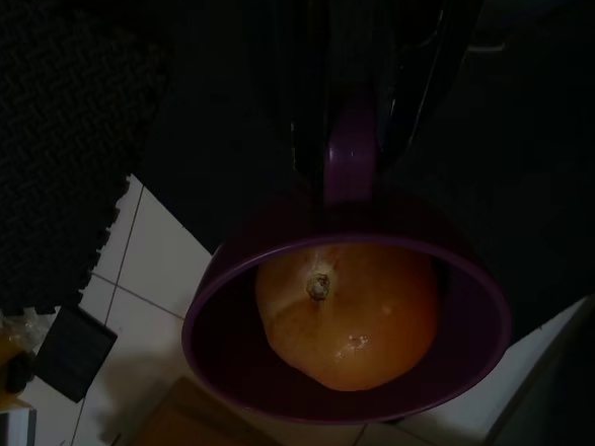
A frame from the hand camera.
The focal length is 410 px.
Query: So is the orange fruit at (347, 312) further from the camera than 0.3m, would you say?
Result: no
Query: Compared with the point at (324, 286), is the point at (75, 157) closer to the camera?
Result: no
Query: Camera-to-point at (485, 410) range? (Unit: m) Tell me briefly.
Result: 0.640m or so.
Query: Give me the depth of the point at (369, 124). (Unit: m) Tell me briefly.
Result: 0.085m.
Query: Which lies at a shorter distance from the camera: the point at (323, 303) or the point at (14, 179)? Tell me briefly.
Result: It looks like the point at (323, 303) is nearer.
